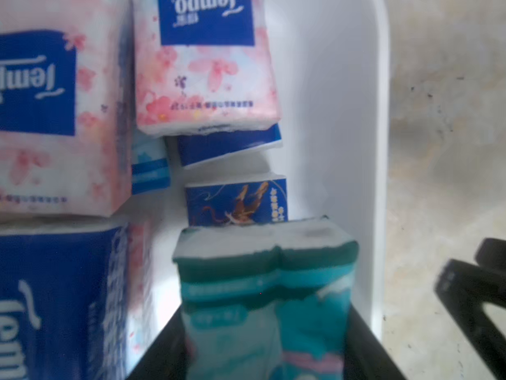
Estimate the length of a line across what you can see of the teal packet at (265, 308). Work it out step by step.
Actual size ≈ 4.2 cm
Edges: (181, 308), (349, 308)
Apparent size = 349 - 181 = 168 px
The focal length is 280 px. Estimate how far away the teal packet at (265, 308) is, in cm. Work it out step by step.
Distance = focal length * actual size / apparent size = 280 * 4.2 / 168 = 7.0 cm
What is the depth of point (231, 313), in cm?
6.7
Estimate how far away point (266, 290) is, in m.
0.068
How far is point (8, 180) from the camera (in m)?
0.084
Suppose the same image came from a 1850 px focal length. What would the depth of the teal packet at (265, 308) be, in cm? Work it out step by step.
Distance = focal length * actual size / apparent size = 1850 * 4.2 / 168 = 46.2 cm
